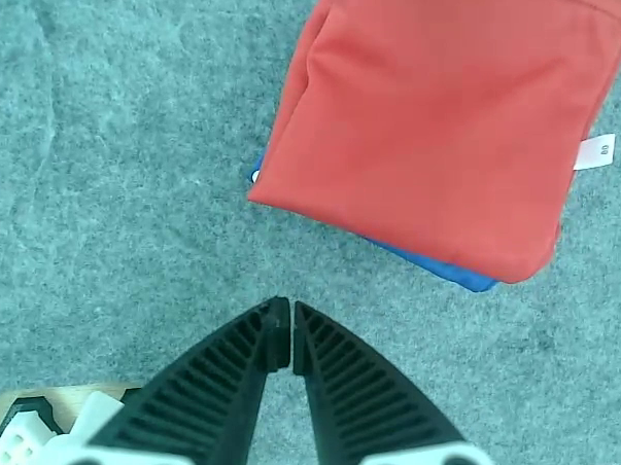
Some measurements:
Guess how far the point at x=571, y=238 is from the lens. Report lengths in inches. 12.0 inches.
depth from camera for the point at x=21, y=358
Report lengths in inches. Roughly 9.8 inches from the viewpoint.
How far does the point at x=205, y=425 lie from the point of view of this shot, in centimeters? Close to 8.6 centimeters.
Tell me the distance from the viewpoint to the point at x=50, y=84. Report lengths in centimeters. Looks like 23.2 centimeters.
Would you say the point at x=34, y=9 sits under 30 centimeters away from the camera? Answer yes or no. yes
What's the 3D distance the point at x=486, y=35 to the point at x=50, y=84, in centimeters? It comes to 21.0 centimeters.
